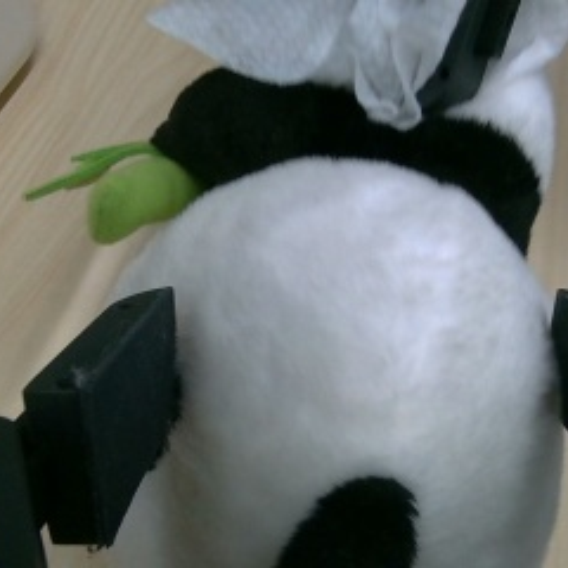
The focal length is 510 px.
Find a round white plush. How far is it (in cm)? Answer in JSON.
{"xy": [368, 353], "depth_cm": 9.0}
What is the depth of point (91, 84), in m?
0.28
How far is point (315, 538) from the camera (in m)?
0.10
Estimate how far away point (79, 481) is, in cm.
6.4
